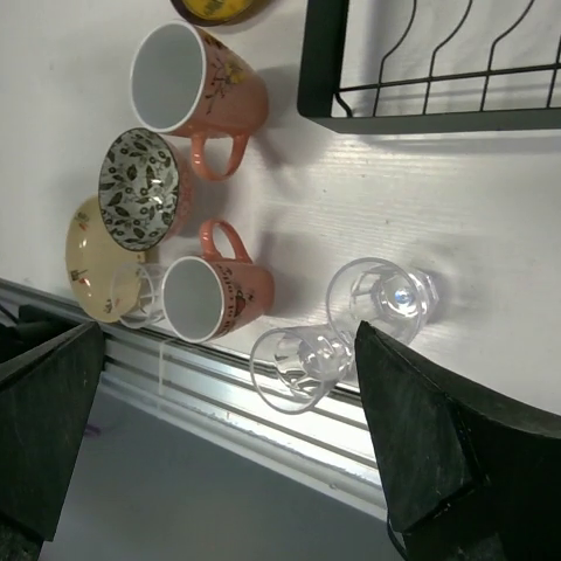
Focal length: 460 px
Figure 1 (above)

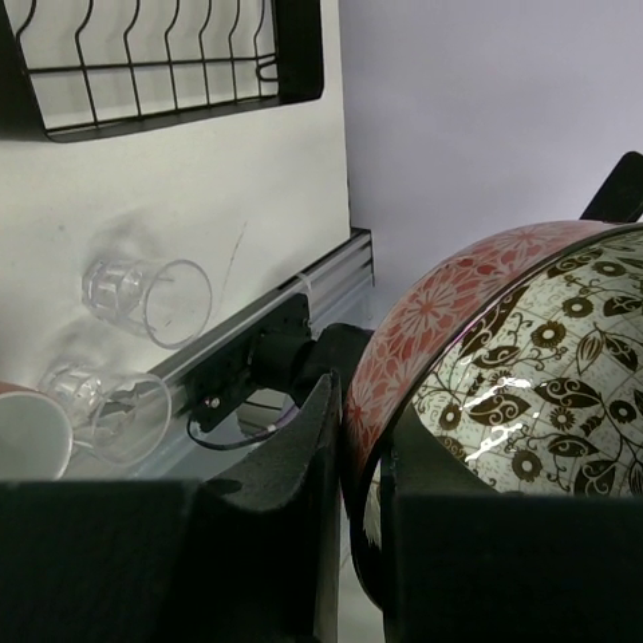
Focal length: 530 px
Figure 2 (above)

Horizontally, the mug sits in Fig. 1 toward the left.
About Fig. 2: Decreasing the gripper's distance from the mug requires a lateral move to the left.
